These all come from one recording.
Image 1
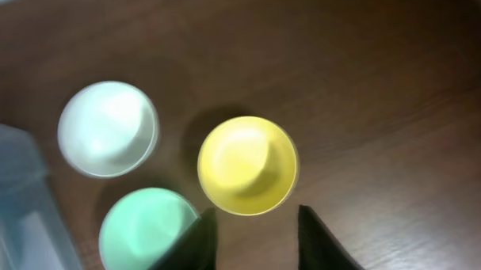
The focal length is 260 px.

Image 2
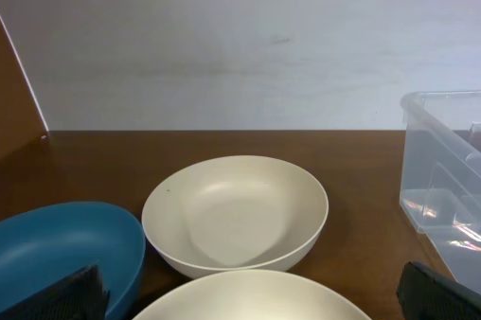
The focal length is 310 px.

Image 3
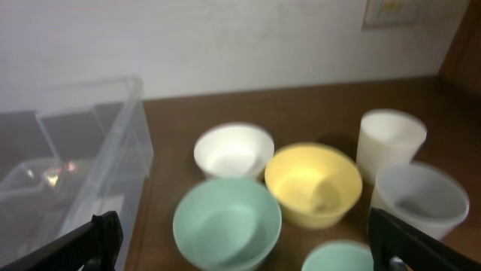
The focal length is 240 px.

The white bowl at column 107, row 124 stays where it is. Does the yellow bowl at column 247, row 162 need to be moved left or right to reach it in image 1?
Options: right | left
left
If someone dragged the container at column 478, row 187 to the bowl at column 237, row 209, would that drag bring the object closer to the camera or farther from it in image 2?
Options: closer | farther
farther
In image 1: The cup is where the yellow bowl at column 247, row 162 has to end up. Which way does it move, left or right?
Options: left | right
left
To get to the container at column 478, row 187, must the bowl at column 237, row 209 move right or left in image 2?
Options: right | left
right
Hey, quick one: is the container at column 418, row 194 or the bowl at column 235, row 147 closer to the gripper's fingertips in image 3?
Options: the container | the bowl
the container
